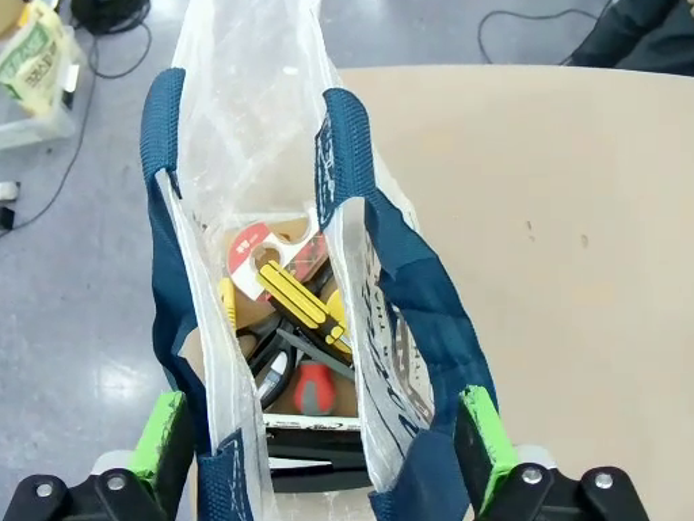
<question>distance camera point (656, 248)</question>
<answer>0.4m</answer>
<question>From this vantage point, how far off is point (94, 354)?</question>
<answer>1.3m</answer>
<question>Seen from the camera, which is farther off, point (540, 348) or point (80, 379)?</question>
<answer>Point (80, 379)</answer>
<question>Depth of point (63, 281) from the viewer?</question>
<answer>1.4m</answer>
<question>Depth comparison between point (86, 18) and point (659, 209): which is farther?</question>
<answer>Point (86, 18)</answer>
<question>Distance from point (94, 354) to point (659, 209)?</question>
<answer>1.5m</answer>
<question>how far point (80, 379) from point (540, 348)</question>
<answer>1.4m</answer>
